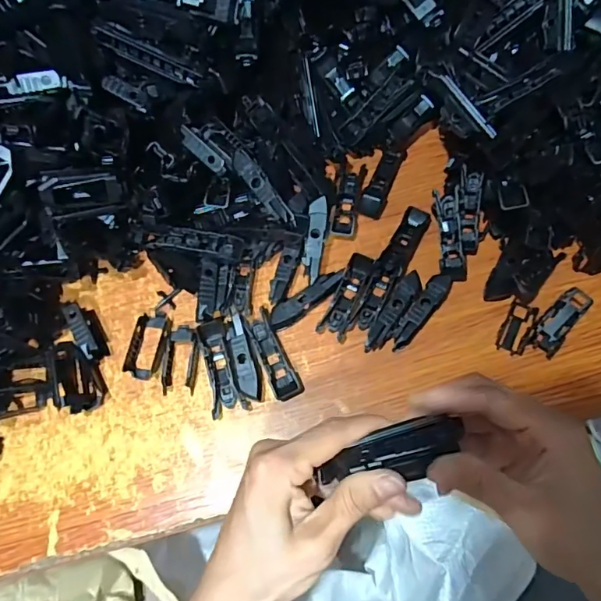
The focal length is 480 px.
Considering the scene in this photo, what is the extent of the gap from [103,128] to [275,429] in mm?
227

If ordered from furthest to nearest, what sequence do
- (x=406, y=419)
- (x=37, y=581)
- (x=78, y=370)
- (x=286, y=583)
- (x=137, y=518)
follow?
(x=37, y=581), (x=78, y=370), (x=137, y=518), (x=406, y=419), (x=286, y=583)

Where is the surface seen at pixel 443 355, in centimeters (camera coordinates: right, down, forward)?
(10.3, 3.9, 34.6)

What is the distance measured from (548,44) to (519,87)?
4.3cm

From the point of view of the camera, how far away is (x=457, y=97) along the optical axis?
1.148ft

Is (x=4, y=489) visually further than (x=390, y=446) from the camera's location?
Yes

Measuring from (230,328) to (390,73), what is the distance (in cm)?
23.2

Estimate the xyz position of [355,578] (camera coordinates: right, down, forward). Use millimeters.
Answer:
(51, 256, 446)

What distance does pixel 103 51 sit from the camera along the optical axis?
1.063ft

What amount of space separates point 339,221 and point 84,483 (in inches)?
10.41

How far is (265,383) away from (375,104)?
0.23 meters

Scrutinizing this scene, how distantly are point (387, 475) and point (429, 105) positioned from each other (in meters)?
0.29

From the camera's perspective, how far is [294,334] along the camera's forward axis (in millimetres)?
357

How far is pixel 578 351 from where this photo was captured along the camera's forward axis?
1.110ft

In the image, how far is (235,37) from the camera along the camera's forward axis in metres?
0.33

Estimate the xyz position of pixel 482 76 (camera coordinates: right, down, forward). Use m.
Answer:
(0.134, -0.165, 0.355)

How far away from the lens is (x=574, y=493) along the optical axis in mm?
225

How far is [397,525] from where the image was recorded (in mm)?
407

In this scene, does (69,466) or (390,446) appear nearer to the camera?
(390,446)

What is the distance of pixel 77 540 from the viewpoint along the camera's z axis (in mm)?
317

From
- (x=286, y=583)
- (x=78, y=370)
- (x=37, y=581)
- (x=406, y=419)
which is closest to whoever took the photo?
(x=286, y=583)

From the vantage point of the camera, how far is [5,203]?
312mm

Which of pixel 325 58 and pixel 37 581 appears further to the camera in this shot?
pixel 37 581
